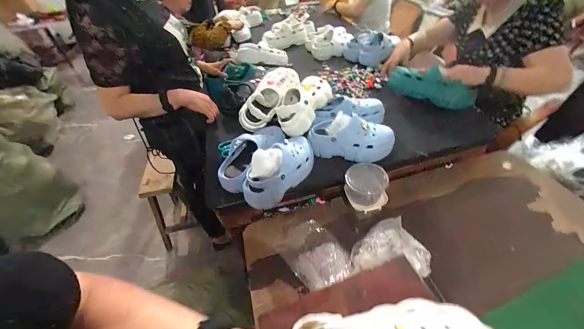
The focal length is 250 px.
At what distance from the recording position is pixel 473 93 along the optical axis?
827 mm

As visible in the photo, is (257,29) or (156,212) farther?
(257,29)

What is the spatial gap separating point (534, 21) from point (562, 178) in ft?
1.73

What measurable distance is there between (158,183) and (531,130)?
5.710 ft

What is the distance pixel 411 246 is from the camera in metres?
0.64

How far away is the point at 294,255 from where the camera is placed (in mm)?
705

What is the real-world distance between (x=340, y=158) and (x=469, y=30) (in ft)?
2.82

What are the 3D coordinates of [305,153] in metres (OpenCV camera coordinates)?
(0.040, -0.033, 0.751)

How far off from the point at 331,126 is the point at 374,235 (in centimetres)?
34.2

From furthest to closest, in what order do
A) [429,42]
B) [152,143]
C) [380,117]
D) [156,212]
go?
[156,212], [429,42], [152,143], [380,117]

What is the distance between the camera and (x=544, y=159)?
88.0 centimetres

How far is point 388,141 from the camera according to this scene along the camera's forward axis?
0.75 m

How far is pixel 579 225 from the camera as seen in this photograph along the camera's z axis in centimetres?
69.4

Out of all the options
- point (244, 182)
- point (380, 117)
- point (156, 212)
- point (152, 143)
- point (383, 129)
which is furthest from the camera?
point (156, 212)

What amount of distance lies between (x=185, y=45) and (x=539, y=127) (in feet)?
4.84

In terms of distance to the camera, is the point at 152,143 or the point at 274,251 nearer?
the point at 274,251

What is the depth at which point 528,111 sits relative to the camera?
1095mm

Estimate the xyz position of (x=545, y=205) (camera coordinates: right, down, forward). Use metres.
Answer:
(0.729, 0.118, 0.732)

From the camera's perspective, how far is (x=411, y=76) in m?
0.88

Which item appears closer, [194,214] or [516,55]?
[516,55]

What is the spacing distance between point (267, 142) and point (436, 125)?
0.59m

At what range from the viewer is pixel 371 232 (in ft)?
2.22

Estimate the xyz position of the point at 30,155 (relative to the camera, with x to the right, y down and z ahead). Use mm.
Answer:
(-1668, -58, 1620)
